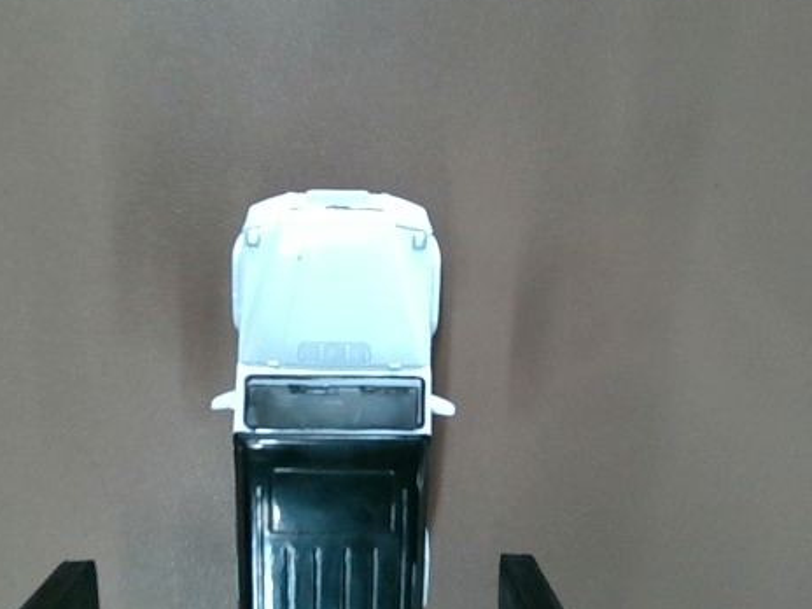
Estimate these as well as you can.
Prompt: I'd like the distance from the camera to the toy car near (333, 405). [millimetres] Tell me briefly.
Response: The depth is 152 millimetres.

Prompt: which direction should the robot hand go, and how much, to face the toy car near (333, 405) straight on
[millimetres] Tell me briefly.
Response: Just 8 millimetres right and 43 millimetres up.

